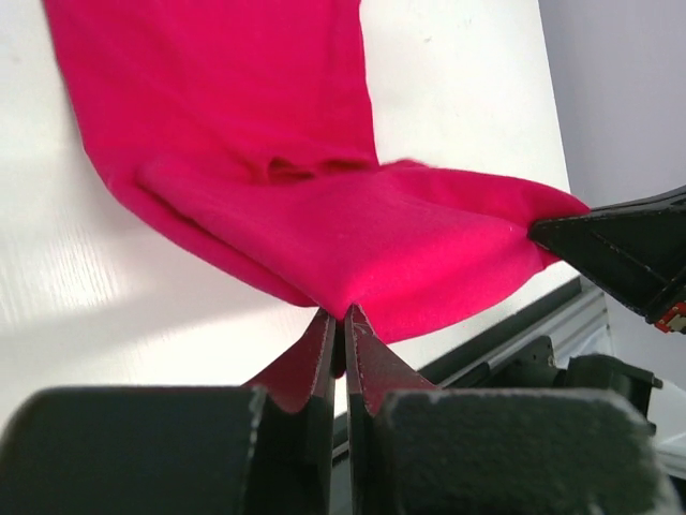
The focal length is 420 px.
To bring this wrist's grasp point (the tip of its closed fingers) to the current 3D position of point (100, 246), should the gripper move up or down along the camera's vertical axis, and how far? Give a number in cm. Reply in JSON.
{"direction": "up", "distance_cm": 2.9}

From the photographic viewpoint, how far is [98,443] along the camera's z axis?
31 millimetres

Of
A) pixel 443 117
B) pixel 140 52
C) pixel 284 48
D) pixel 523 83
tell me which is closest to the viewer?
pixel 140 52

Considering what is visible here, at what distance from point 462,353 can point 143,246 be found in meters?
0.354

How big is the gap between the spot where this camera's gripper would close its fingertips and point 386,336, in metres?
0.036

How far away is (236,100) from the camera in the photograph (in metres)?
0.315

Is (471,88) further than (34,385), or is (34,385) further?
(471,88)

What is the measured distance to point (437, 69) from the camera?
18.57 inches

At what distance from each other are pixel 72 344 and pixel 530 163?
573mm

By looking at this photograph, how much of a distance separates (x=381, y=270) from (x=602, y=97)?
2.242 ft

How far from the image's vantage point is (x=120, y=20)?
0.888 feet

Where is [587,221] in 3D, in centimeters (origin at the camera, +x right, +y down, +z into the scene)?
(14.8, -2.6, 25.4)

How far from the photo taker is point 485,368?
49.3 cm

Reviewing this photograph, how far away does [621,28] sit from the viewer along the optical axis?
617mm

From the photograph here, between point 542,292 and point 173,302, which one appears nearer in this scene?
point 173,302

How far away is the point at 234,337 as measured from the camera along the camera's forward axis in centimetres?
31.6

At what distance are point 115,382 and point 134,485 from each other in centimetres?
27.9

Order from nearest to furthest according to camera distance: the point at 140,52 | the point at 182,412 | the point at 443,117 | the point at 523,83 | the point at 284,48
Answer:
the point at 182,412
the point at 140,52
the point at 284,48
the point at 443,117
the point at 523,83

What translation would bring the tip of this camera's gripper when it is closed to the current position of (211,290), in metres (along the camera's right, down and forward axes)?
(-0.096, 0.002, 0.158)

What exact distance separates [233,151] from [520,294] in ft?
1.393

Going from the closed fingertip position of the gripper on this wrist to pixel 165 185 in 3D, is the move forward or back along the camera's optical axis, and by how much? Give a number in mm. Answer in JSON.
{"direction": "forward", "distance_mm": 108}

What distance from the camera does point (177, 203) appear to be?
24.9 centimetres

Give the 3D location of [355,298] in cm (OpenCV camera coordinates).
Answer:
(0.3, 1.2, 14.7)

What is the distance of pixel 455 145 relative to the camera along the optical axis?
0.485 meters

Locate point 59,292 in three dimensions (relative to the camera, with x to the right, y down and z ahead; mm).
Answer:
(-173, 17, 252)

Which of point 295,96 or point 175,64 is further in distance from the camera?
point 295,96

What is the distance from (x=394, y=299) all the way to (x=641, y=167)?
65.8 cm
